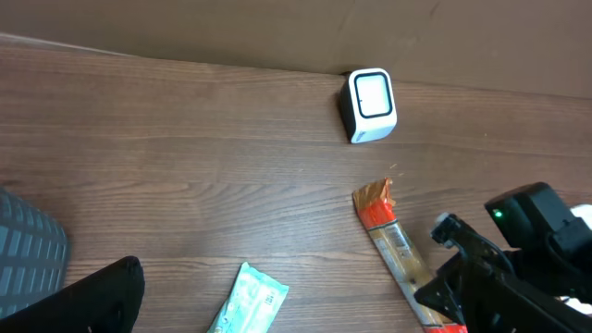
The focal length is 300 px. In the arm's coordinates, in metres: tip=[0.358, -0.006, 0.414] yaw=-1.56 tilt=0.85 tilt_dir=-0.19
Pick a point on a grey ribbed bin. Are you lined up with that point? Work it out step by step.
Grey ribbed bin: pixel (33, 240)
Going straight down, the gripper lands at: (238, 282)
Error right in the picture ≈ -0.241 m
Error up in the picture ≈ 0.042 m
Picture right, in the arm's axes = (cos(yaw), sin(yaw)) = (cos(-1.56), sin(-1.56)) = (0.011, -1.000)
Picture up, in the arm's axes = (-sin(yaw), cos(yaw)) = (1.000, 0.011)
Move = error right × picture right + error up × picture up = -0.241 × (0.011, -1.000) + 0.042 × (1.000, 0.011) = (0.039, 0.241) m
New position = tip + move = (0.358, -0.006) + (0.039, 0.241) = (0.397, 0.235) m
Length of the move = √(0.039² + 0.241²) = 0.244 m
Lined up (within 0.02 m)? 0.244 ≥ 0.02, so no
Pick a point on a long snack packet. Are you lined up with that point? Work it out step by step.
Long snack packet: pixel (373, 202)
Going straight down, the gripper lands at: (238, 282)
Error right in the picture ≈ 0.218 m
Error up in the picture ≈ 0.132 m
Picture right, in the arm's axes = (cos(yaw), sin(yaw)) = (cos(-1.56), sin(-1.56)) = (0.011, -1.000)
Picture up, in the arm's axes = (-sin(yaw), cos(yaw)) = (1.000, 0.011)
Move = error right × picture right + error up × picture up = 0.218 × (0.011, -1.000) + 0.132 × (1.000, 0.011) = (0.134, -0.217) m
New position = tip + move = (0.358, -0.006) + (0.134, -0.217) = (0.492, -0.223) m
Length of the move = √(0.134² + (-0.217)²) = 0.255 m
Lined up (within 0.02 m)? 0.255 ≥ 0.02, so no
